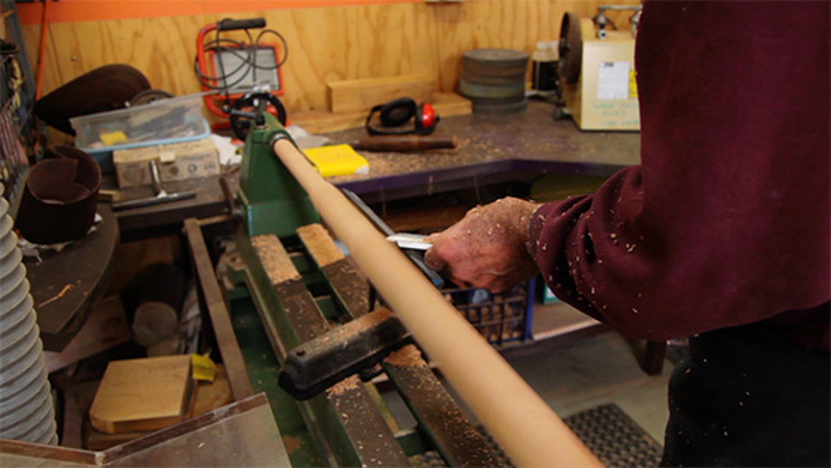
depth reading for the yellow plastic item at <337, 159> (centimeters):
219
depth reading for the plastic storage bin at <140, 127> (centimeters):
224
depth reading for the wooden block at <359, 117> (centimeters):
255
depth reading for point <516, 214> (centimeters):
137
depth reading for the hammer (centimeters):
209
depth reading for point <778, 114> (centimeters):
103
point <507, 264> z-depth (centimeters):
139
